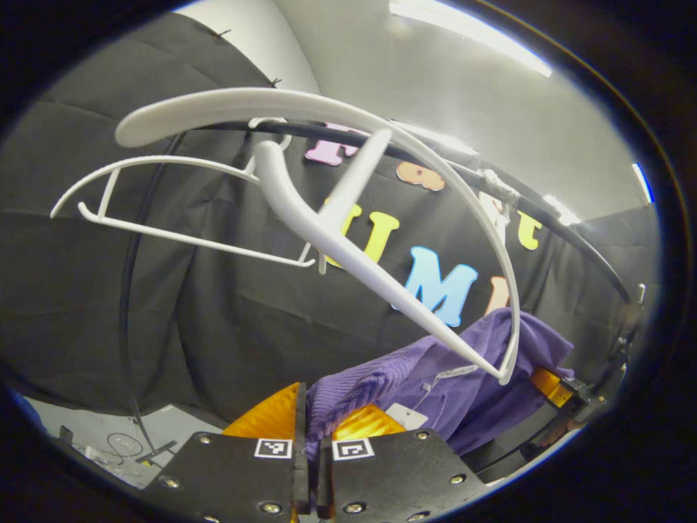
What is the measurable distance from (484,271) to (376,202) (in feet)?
2.307

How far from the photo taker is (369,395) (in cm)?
10.0

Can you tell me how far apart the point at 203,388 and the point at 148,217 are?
0.988m

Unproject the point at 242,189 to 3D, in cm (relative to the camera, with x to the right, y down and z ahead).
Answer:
(-47.8, -38.8, 94.7)

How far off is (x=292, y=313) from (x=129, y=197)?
852mm

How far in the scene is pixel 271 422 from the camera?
2.99 inches

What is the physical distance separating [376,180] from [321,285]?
0.627 metres

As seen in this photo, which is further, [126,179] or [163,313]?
[163,313]

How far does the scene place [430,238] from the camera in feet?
3.559

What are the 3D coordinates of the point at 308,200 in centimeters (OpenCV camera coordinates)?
(-18.5, -32.9, 105.5)

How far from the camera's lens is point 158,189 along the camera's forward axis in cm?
61.0

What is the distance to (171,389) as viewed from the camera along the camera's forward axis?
762mm

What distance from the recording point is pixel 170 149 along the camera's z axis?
0.273m

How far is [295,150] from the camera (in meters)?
1.042

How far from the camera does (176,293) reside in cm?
79.3

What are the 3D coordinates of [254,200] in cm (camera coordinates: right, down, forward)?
(-42.1, -32.4, 96.2)

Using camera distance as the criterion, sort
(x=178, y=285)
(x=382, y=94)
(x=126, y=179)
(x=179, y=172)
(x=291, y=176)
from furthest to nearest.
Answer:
(x=382, y=94) → (x=291, y=176) → (x=178, y=285) → (x=179, y=172) → (x=126, y=179)

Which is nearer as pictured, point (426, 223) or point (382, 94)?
point (426, 223)

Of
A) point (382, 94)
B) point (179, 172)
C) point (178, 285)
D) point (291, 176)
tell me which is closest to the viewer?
point (179, 172)

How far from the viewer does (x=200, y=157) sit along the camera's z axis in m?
0.743

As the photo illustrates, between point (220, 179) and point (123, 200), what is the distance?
488mm

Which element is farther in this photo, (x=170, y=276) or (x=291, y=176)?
(x=291, y=176)

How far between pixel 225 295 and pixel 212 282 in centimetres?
8.7
